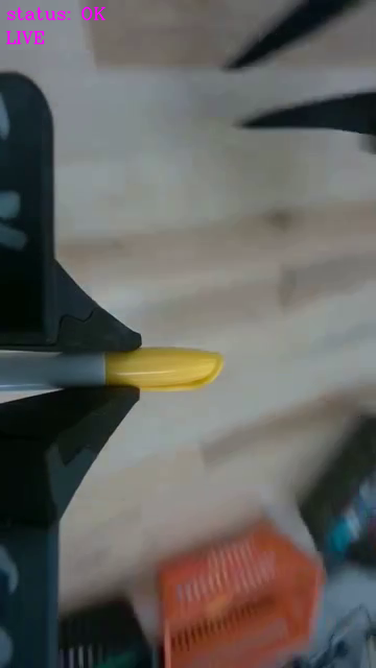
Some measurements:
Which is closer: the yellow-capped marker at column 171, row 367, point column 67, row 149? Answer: the yellow-capped marker at column 171, row 367
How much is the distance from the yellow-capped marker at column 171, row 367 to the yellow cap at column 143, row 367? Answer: 9 mm
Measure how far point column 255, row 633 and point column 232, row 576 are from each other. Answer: 105 mm
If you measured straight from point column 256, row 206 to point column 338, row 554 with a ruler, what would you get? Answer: 338 mm
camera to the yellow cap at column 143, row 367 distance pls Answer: 98 mm
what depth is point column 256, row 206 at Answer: 236 mm
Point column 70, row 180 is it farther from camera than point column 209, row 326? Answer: no
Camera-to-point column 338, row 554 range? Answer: 332 mm
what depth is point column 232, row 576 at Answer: 300 mm
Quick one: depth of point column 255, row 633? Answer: 345 mm
